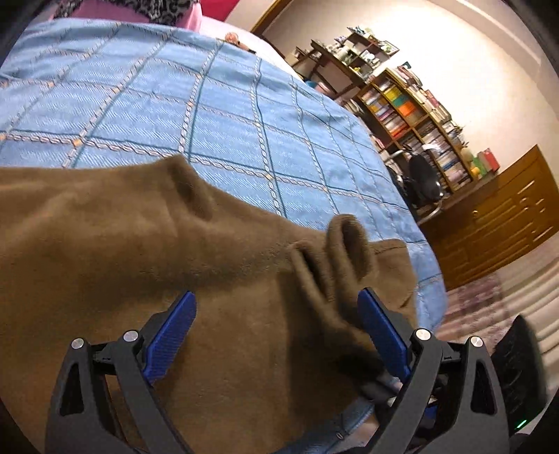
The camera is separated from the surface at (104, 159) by 15.7 centimeters.
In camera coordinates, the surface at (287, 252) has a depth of 19.8 centimeters.
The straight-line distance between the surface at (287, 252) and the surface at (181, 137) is 19.1 centimeters.
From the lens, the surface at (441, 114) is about 141.3 centimeters away.
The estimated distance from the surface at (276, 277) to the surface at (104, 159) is 20.7 centimeters.
